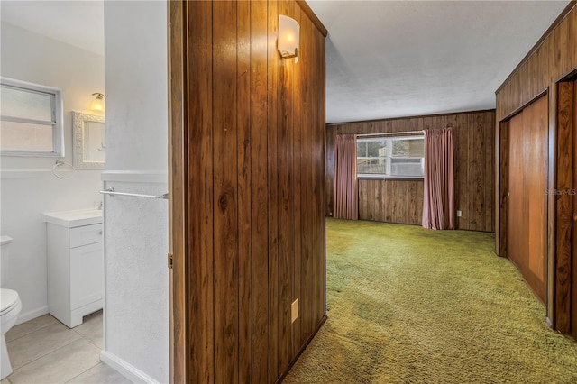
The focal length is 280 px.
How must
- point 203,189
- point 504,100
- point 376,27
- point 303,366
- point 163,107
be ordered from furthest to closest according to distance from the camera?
1. point 504,100
2. point 376,27
3. point 303,366
4. point 163,107
5. point 203,189

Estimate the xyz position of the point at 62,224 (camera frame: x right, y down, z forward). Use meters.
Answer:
(-1.78, 0.26, 2.24)

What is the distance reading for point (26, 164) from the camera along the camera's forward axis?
92.5 inches

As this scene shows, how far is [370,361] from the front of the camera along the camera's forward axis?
1.79 metres

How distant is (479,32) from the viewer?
89.4 inches

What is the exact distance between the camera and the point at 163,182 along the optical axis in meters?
1.41

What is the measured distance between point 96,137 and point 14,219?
968 millimetres

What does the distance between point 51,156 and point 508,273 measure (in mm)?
4795

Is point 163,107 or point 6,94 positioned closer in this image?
point 163,107

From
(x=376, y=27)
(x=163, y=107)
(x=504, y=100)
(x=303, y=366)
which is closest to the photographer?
(x=163, y=107)

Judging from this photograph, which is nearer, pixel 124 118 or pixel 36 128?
pixel 124 118

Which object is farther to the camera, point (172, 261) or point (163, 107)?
point (163, 107)

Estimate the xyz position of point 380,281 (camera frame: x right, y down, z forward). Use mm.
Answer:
(987, 958, 3039)

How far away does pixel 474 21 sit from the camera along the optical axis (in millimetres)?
2100

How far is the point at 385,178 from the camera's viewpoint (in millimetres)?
6168

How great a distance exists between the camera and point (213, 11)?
3.51ft

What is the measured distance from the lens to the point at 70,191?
2613mm

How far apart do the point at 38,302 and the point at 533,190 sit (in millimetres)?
4653

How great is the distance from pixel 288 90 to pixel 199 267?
1.09m

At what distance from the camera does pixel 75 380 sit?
167 cm

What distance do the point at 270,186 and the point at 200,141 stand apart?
0.50 meters

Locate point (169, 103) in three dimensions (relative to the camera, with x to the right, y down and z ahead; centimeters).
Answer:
(-44, -33, 105)

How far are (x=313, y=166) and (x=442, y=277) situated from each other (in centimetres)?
223
